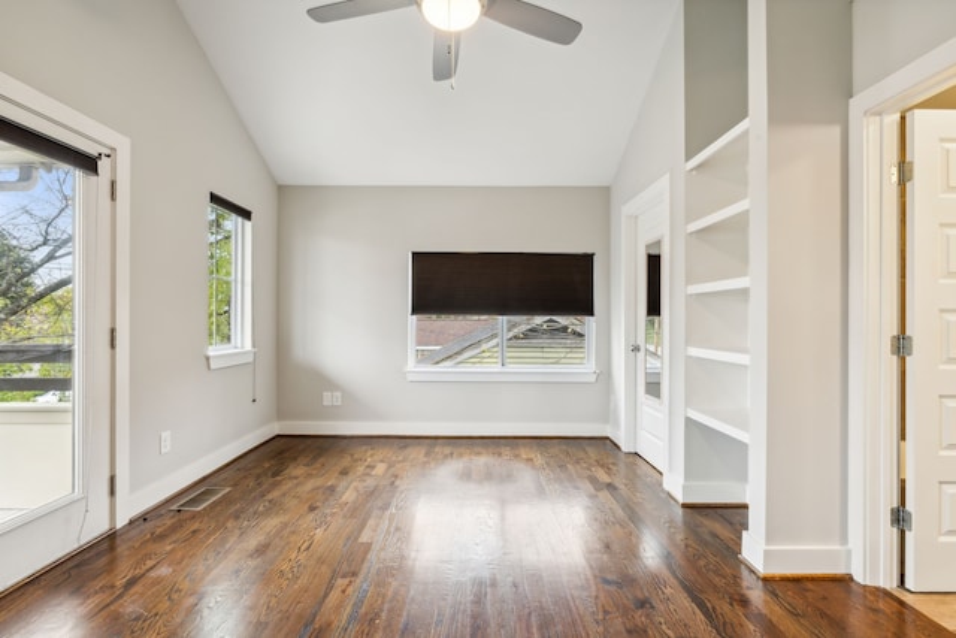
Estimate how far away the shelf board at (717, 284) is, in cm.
288.1
